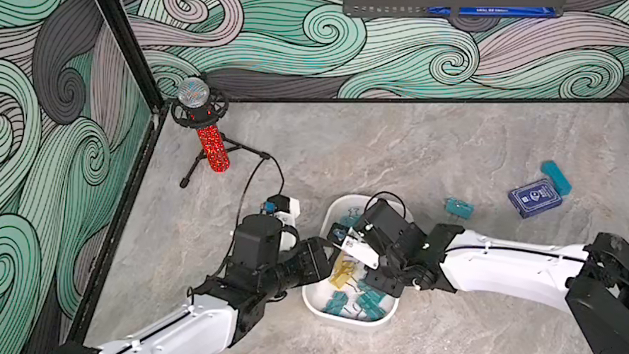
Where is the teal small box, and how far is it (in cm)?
(561, 183), 106.6 cm
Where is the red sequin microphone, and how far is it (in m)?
(198, 107), 0.876 m
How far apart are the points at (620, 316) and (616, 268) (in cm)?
6.6
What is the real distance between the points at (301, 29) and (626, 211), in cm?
78.2
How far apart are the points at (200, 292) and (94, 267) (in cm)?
50.1
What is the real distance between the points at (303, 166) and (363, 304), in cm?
35.2
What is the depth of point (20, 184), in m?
0.81
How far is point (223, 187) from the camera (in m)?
1.09
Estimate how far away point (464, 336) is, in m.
0.88
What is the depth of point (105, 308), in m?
0.91
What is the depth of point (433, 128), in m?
1.19
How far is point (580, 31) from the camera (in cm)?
112.9
